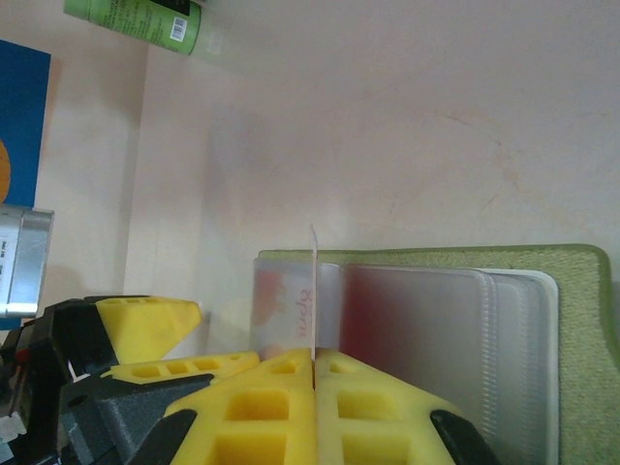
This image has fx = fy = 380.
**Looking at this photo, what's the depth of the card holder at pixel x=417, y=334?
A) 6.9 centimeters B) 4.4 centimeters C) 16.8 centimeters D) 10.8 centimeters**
D

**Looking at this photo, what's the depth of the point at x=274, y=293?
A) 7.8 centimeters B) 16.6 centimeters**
B

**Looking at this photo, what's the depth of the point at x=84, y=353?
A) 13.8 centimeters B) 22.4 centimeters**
B

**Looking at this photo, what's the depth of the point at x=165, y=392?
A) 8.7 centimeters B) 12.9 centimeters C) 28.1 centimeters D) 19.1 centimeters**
B

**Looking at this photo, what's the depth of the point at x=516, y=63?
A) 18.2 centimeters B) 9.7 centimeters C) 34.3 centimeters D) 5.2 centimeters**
B

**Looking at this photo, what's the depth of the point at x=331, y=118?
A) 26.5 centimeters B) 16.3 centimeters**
B

